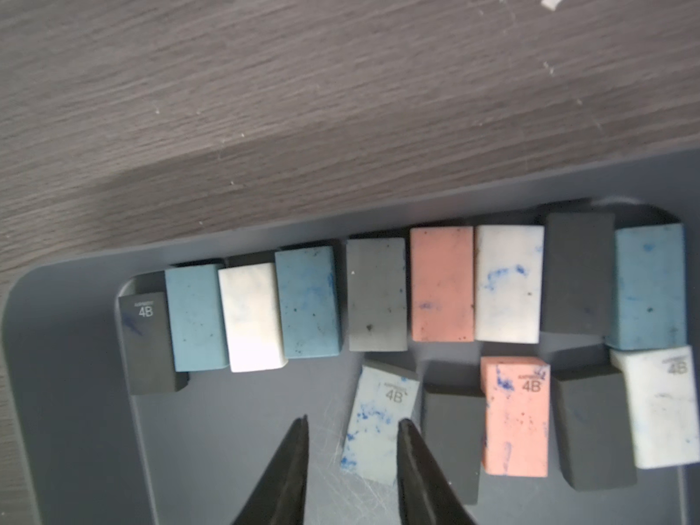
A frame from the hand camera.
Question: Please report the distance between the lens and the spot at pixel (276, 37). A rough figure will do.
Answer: 0.13 meters

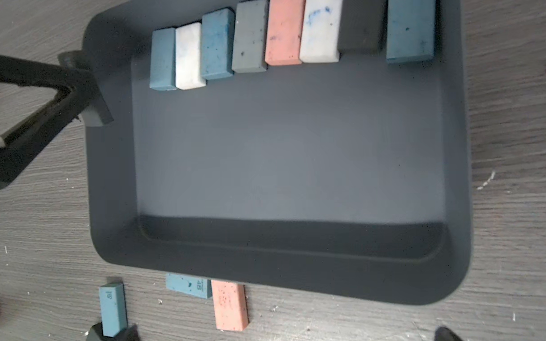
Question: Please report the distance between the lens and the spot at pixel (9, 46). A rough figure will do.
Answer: 0.41 meters

